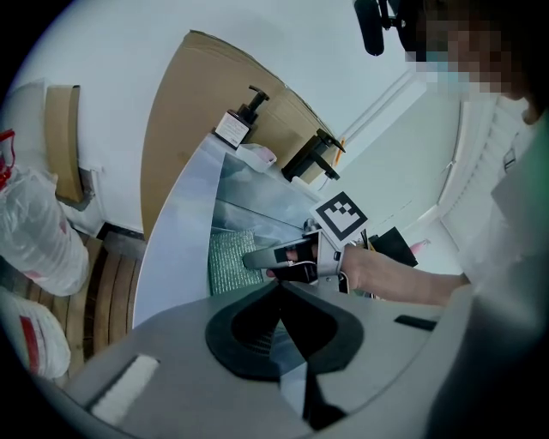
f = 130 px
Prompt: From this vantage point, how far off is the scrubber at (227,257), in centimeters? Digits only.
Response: 19.2

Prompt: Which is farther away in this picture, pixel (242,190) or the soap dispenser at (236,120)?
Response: pixel (242,190)

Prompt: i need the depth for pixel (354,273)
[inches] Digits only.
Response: 6.3

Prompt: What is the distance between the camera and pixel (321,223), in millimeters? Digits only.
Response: 156

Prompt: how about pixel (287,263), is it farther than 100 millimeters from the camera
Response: Yes

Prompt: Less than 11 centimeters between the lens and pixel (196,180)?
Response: No

